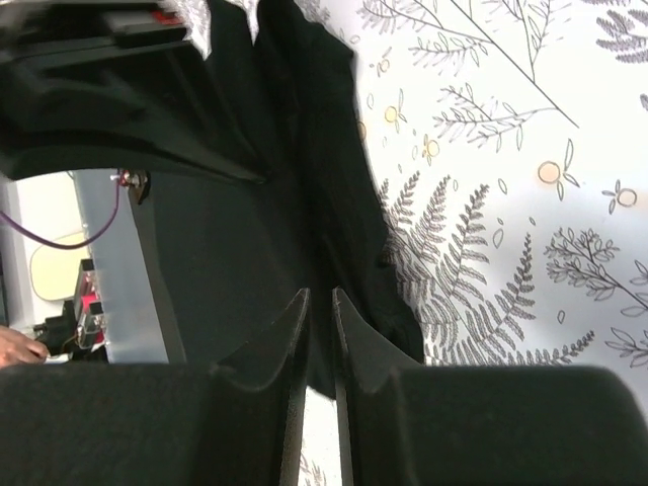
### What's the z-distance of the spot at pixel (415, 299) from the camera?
approximately 0.211 m

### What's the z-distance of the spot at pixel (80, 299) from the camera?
approximately 0.964 m

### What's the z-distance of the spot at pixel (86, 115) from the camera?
approximately 0.151 m

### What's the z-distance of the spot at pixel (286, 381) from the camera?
approximately 0.078 m

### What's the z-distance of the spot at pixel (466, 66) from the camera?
approximately 0.176 m

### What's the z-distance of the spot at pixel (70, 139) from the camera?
approximately 0.162 m

